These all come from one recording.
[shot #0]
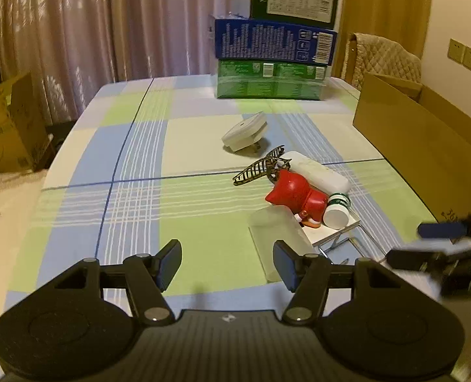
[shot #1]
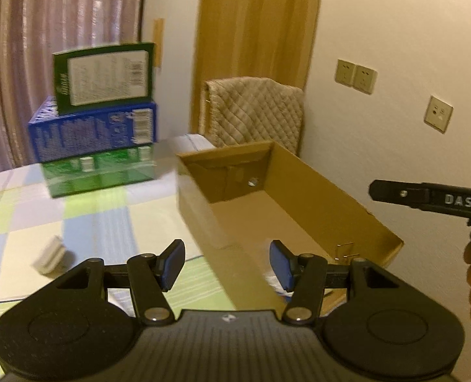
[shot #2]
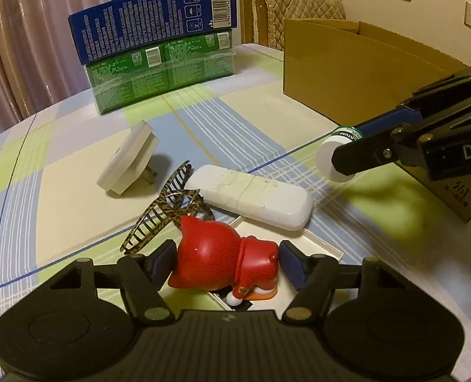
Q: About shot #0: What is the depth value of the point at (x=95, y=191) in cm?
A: 29.8 centimeters.
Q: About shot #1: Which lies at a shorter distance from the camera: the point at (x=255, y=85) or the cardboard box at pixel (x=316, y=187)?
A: The cardboard box at pixel (x=316, y=187).
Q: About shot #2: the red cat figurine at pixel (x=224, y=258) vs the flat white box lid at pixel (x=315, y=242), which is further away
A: The flat white box lid.
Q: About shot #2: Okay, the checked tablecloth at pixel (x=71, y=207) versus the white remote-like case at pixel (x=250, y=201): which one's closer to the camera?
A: The white remote-like case.
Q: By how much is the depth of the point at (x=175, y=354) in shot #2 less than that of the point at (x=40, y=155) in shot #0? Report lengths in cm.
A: 82.8 centimeters.
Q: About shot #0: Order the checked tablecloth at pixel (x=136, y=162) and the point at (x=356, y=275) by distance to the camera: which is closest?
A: The point at (x=356, y=275).
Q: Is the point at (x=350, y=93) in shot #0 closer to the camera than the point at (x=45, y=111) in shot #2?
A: No.
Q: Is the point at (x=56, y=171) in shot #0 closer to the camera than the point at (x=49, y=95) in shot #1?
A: Yes.
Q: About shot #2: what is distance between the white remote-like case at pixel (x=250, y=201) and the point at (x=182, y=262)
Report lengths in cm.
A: 7.7 centimeters.
